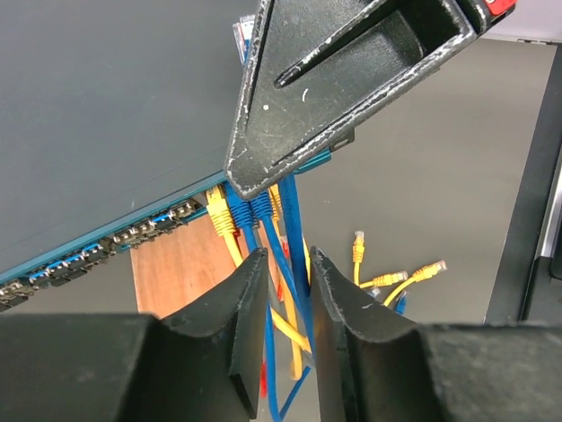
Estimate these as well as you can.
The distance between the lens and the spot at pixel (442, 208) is 475 mm.
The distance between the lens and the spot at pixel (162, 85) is 257 mm.
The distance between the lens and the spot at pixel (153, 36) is 276 mm.
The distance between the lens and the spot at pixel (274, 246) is 218 mm.
